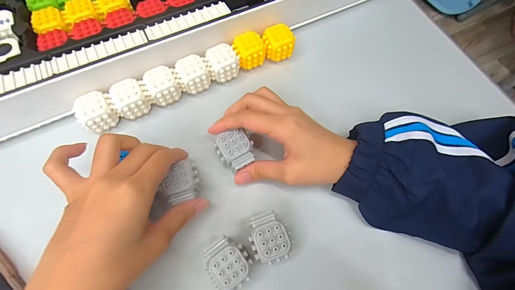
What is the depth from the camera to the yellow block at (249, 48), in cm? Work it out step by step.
Opposite edges: (244, 32), (256, 67)
True size across the view ≈ 4.5 cm
Size in the image = √((256 - 244)² + (67 - 32)²) = 37 px
Focal length ≈ 260 px
Distance = focal length · true size / size in the image = 260 · 4.5 / 37 = 31.6 cm
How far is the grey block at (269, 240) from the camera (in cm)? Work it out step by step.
Opposite edges: (260, 213), (277, 262)
True size across the view ≈ 4.8 cm
Size in the image = √((277 - 260)² + (262 - 213)²) = 52 px
Distance = focal length · true size / size in the image = 260 · 4.8 / 52 = 24.0 cm
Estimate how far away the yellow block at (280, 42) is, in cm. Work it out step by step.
Opposite edges: (278, 23), (278, 61)
True size across the view ≈ 4.8 cm
Size in the image = 61 - 23 = 38 px
Distance = focal length · true size / size in the image = 260 · 4.8 / 38 = 32.8 cm
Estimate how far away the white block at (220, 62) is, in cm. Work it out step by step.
Opposite edges: (216, 45), (230, 80)
True size across the view ≈ 4.5 cm
Size in the image = √((230 - 216)² + (80 - 45)²) = 38 px
Distance = focal length · true size / size in the image = 260 · 4.5 / 38 = 30.8 cm
